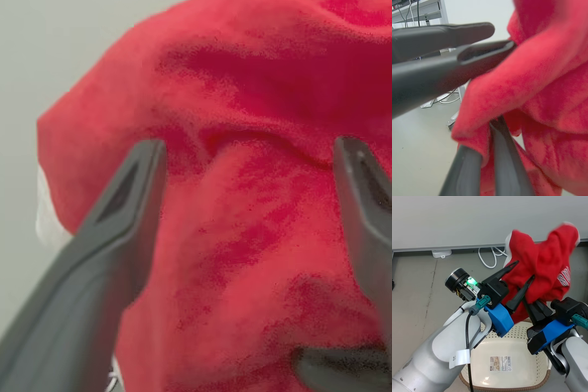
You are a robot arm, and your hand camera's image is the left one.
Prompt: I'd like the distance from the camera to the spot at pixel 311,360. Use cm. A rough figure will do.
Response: The camera is 11 centimeters from the spot at pixel 311,360.

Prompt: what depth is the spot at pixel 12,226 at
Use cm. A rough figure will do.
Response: It's about 62 centimeters away.

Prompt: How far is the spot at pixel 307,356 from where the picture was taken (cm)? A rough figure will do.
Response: It's 11 centimeters away.

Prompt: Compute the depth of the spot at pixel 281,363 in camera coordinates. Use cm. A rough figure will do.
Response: 11 centimeters or so.

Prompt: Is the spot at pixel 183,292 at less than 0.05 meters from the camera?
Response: no

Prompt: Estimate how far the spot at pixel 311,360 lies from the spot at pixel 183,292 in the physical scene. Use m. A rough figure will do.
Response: They're about 0.03 meters apart.

